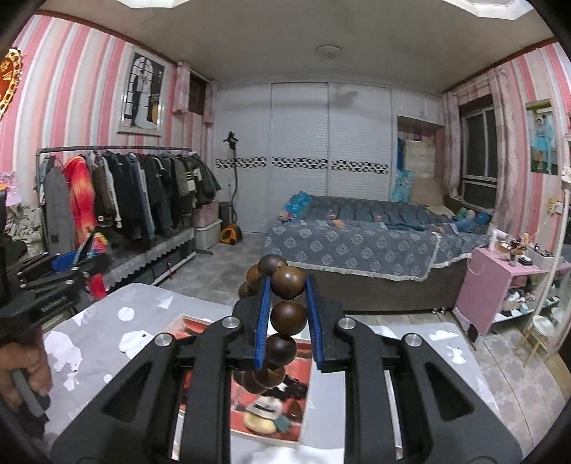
The real-world distance between the spot at (287,46) and the spot at (398,112) is approximately 1.97 m.
Compared with the spot at (386,305), the spot at (368,126) is farther from the lens by 1.48 m.
The range from the camera to the spot at (266,228) is 3.69 m.
The spot at (349,232) lies at roughly 1.46 m from the camera.
The spot at (266,228) and the spot at (336,253) are 2.31 m apart.
